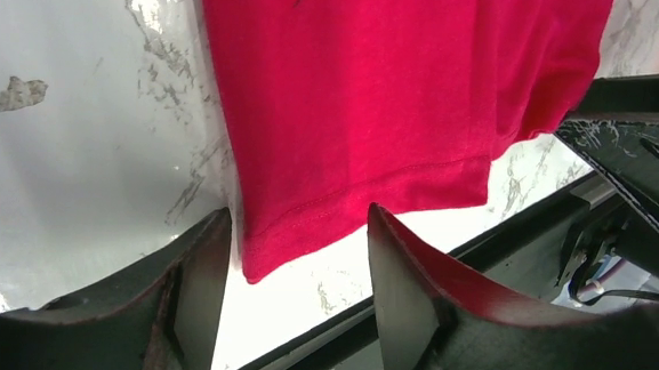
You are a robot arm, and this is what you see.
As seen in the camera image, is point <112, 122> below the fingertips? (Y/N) N.
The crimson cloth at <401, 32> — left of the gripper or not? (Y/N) N.
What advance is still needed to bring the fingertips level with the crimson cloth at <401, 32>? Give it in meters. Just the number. 0.052
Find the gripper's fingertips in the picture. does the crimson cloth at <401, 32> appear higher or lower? Higher.
